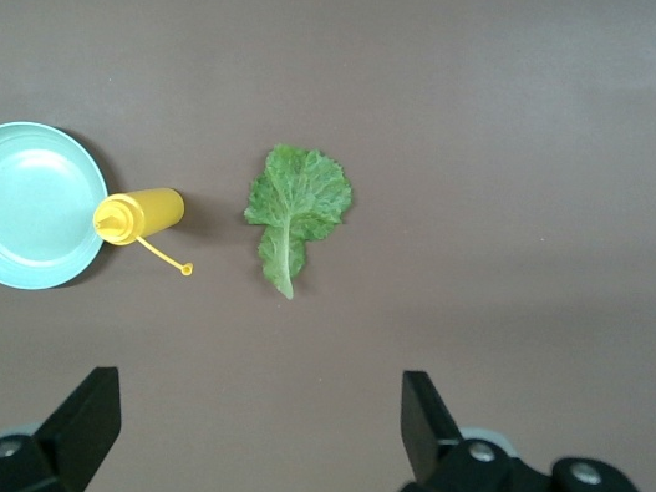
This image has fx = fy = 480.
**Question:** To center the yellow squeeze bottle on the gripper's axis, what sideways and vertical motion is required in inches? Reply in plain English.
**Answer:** You point straight at the yellow squeeze bottle after moving 5.5in to the left and 0.7in up.

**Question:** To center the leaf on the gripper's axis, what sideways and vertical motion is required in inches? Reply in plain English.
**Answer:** You point straight at the leaf after moving 0.7in to the right and 1.0in up.

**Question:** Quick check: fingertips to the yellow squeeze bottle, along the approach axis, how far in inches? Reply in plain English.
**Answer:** For the fingertips to be even with the yellow squeeze bottle, the arm must advance 10.9in.

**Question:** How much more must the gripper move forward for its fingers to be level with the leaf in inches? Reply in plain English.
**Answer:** The along-axis distance from the fingertips to the leaf works out to 15.5in.

